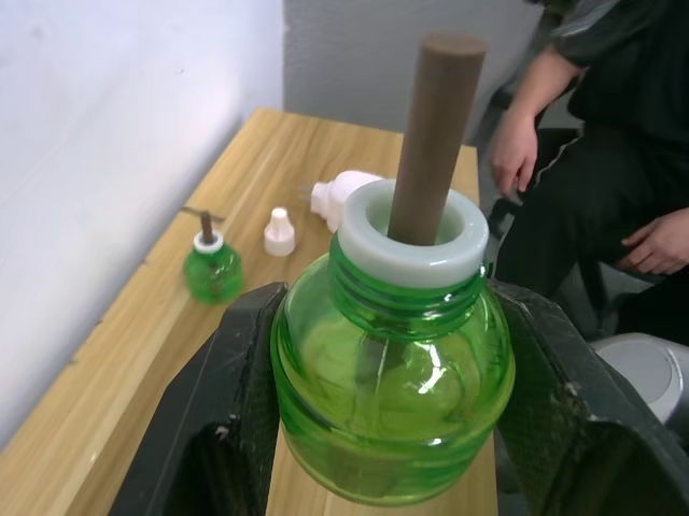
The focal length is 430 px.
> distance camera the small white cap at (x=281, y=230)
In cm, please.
Somewhere near 34.0 cm.
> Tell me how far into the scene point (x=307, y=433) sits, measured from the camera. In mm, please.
I'd estimate 72 mm.
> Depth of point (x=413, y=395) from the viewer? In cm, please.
About 6.7 cm from the camera.
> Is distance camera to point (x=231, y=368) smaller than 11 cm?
Yes.
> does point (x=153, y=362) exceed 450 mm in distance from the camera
No.
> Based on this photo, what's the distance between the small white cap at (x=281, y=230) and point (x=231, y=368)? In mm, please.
The distance is about 281 mm.
